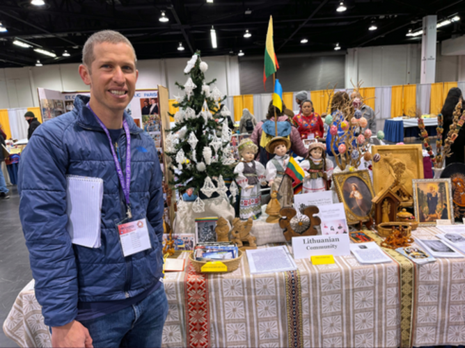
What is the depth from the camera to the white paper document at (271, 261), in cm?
182.9
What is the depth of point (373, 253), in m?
1.832
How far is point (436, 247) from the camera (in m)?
1.843
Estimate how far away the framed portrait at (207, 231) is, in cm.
203.3
